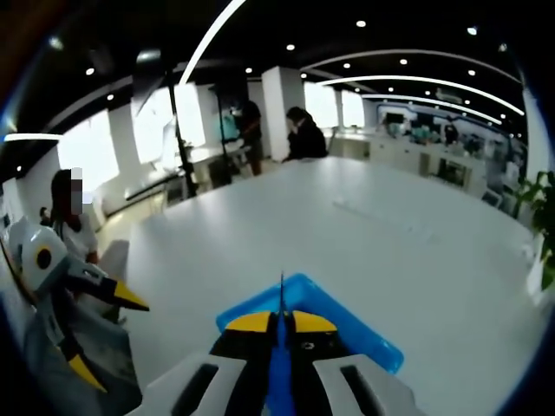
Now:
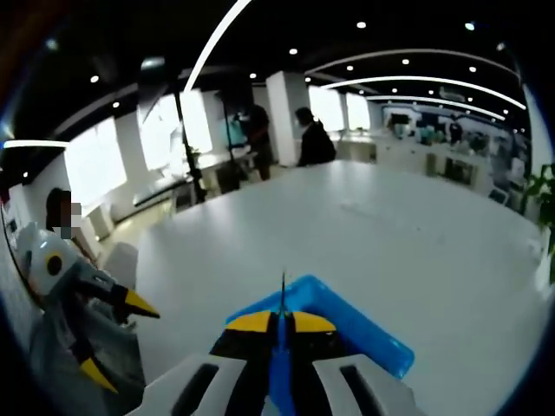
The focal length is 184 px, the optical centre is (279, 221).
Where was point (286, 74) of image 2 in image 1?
[282, 70]
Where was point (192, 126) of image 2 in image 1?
[186, 119]
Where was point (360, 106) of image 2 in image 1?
[355, 103]
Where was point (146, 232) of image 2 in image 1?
[137, 226]
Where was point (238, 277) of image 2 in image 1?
[229, 274]
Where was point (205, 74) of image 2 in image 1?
[201, 68]
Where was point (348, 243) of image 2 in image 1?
[339, 241]
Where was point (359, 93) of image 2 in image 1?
[355, 90]
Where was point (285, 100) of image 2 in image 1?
[280, 96]
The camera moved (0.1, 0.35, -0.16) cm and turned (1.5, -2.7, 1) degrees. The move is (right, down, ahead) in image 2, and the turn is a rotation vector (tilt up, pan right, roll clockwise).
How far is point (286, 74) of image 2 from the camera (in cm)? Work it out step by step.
Same point in image 1: (282, 70)
Lens distortion: too large to triangulate
Estimated depth: about 298.2 cm
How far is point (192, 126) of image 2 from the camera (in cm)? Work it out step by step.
Same point in image 1: (186, 119)
Lens distortion: too large to triangulate
Estimated depth: about 328.3 cm
